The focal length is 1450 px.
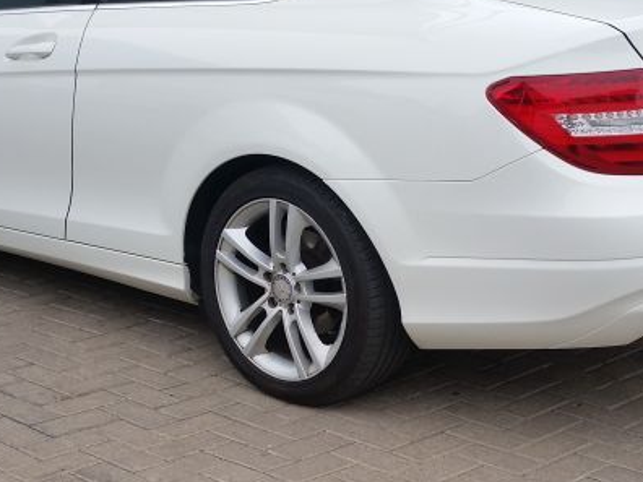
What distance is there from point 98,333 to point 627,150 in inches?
85.5

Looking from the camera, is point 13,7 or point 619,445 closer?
point 619,445

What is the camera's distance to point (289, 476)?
3.86m

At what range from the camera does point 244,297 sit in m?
4.44

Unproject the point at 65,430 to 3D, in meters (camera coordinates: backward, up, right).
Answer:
(-4.20, -0.55, -0.74)

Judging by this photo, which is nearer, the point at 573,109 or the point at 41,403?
the point at 573,109

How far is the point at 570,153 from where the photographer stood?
363 centimetres

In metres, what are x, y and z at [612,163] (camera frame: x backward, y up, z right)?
(-3.63, 0.20, 0.73)

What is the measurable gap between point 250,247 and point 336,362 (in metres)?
0.45

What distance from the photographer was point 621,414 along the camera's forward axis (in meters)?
4.23

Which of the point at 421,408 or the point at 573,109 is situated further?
the point at 421,408

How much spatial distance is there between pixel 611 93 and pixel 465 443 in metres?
1.08

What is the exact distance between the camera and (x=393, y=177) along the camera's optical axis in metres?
3.88

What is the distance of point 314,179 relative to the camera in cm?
410

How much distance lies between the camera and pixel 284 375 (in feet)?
14.1

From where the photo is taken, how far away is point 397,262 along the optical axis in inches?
154

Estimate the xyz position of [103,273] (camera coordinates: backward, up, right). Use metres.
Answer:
(-4.85, -0.11, -0.73)

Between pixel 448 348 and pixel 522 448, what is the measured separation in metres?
0.35

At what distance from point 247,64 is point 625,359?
5.10ft

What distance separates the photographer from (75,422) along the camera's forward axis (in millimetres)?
4254

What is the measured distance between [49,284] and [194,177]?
1.46 meters
